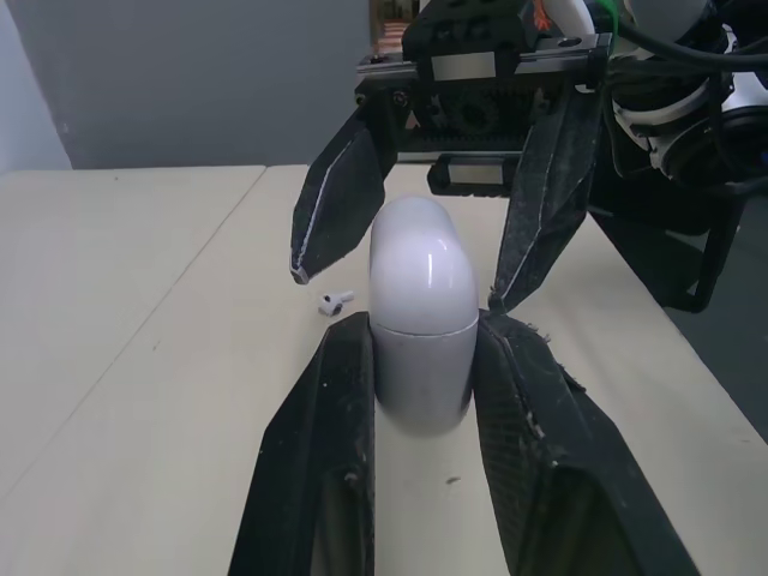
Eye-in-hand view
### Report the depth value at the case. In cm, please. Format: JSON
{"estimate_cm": 8.0}

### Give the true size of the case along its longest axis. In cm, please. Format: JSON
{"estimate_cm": 4.8}

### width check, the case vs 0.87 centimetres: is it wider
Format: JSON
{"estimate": true}

